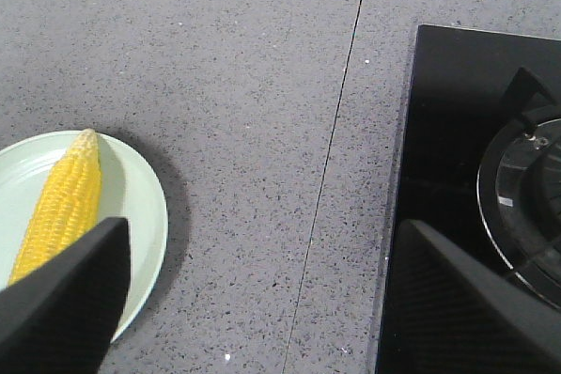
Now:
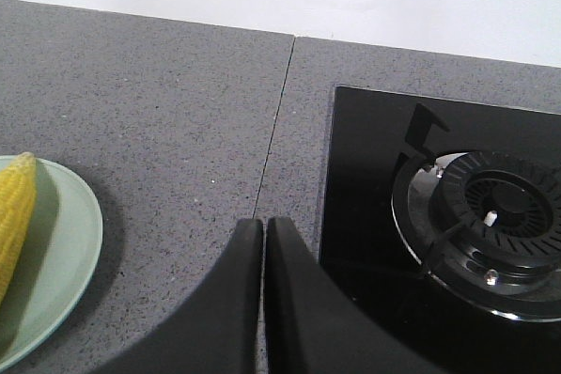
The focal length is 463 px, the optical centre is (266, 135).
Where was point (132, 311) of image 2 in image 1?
[202, 297]
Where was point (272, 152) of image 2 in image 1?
[341, 115]
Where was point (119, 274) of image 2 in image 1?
[187, 257]
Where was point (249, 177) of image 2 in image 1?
[315, 146]
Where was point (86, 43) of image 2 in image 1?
out of view
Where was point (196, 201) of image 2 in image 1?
[260, 176]
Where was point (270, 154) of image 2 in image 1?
[338, 118]
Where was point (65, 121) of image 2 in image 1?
[123, 79]
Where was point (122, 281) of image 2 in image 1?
[190, 264]
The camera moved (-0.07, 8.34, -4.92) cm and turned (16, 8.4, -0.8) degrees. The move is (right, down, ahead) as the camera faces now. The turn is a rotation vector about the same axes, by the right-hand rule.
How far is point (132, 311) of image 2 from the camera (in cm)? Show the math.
In image 1: (202, 297)
Lens distortion: small
Corrected for the turn = (202, 297) rotated by (-16, -8.4, 0.8) degrees = (110, 471)
Parallax in y = 471 − 311 = 160 px
Pixels from centre = 471 − 135 = 336 px
Depth = (focal length × move down − pixels from centre × move ahead) / parallax = (463 × 8.34 − 336 × (-4.92)) / 160 = (3861.42 − (-1653.12)) / 160 = 5514.54 / 160 = 34.5 cm
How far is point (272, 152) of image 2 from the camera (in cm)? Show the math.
In image 1: (341, 115)
Lens distortion: small
Corrected for the turn = (341, 115) rotated by (-16, -8.4, 0.8) degrees = (273, 247)
Parallax in y = 247 − 152 = 95 px
Pixels from centre = 247 − 135 = 112 px
Depth = (focal length × move down − pixels from centre × move ahead) / parallax = (463 × 8.34 − 112 × (-4.92)) / 95 = (3861.42 − (-551.04)) / 95 = 4412.46 / 95 = 46.4 cm
